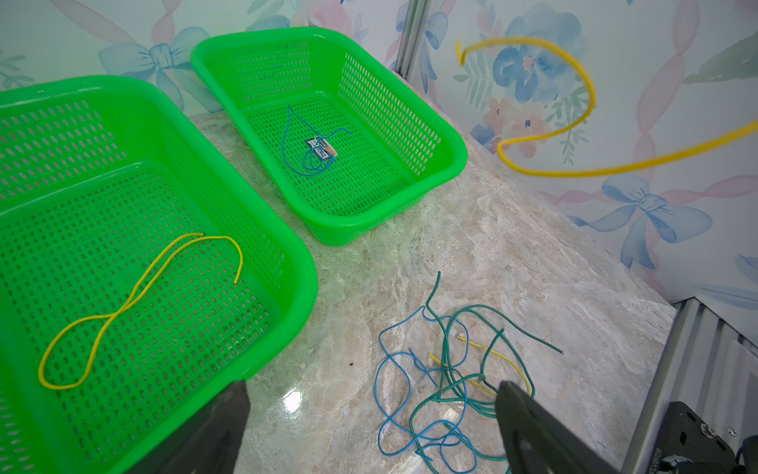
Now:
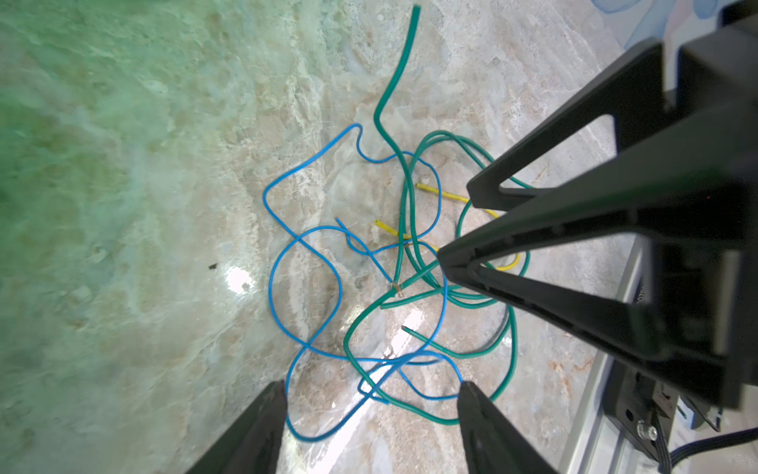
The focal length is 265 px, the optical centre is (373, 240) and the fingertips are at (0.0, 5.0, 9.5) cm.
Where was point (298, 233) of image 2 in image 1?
[390, 354]
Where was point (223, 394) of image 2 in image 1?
[347, 433]
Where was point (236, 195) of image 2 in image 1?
[364, 330]
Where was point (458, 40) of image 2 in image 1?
[483, 256]
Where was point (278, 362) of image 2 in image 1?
[374, 424]
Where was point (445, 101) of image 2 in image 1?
[474, 290]
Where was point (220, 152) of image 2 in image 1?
[360, 310]
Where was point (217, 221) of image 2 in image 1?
[355, 342]
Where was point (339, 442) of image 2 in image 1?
out of view
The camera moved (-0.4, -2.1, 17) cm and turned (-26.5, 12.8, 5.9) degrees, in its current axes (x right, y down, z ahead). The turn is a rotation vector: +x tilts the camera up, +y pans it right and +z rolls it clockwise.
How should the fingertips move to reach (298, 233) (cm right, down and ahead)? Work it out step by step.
In image 1: (390, 354)
Lens distortion: small
With the camera's turn undone = (390, 354) rotated by (26.5, -12.8, -5.9) degrees = (335, 226)
Parallax in x = 335 - 298 = 37 px
Pixels from centre = 335 - 373 = -38 px
Depth = (focal length * move right - pixels from centre * move ahead) / parallax = (265 * (-0.4) - (-38) * 17) / 37 = (-106 - (-646)) / 37 = 540 / 37 = 14.6 cm
Right of the camera = (x - centre x) * depth / focal length = (298 - 373) * 14.6 / 265 = -4.1 cm
Down from the camera = (y - centre y) * depth / focal length = (233 - 240) * 14.6 / 265 = -0.4 cm
Offset = (right, down, depth) - fingertips = (-4.1, -0.4, 14.6) - (0.0, 5.0, 9.5) = (-4.1, -5.4, 5.1) cm
Between the fingers? no
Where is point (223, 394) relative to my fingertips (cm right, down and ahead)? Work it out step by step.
In image 1: (347, 433)
Lens distortion: small, but non-square pixels can throw off triangulation
Depth by eye ~ 13.0 cm
Right of the camera ~ -7.4 cm
Down from the camera ~ 7.0 cm
Offset = (right, down, depth) - fingertips = (-7.4, 7.0, 13.0) - (0.0, 5.0, 9.5) = (-7.4, 2.0, 3.5) cm
Between the fingers? no
